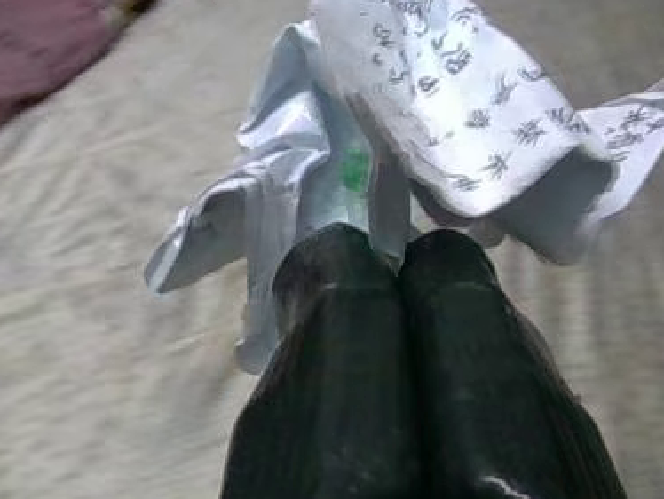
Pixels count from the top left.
Q1. Tell me how far into the scene the crumpled wrapper at pixel column 448, row 119 sits, measured from the camera.
A1. 0.111 m

Q2. Tell me how far into the scene point column 554, row 15 sits, measured from the camera.
A2. 1.059 m

Q3. Tell me how far into the scene point column 640, row 176 sits, measured from the camera.
A3. 0.105 m

Q4. Tell me how far into the scene point column 123, row 435 sits, measured from the camera.
A4. 0.464 m

Q5. Tell me how far into the scene point column 155, row 453 sits, measured from the camera.
A5. 0.454 m

Q6. Tell me how far into the scene point column 581, row 302 sits, measured from the camera.
A6. 0.584 m

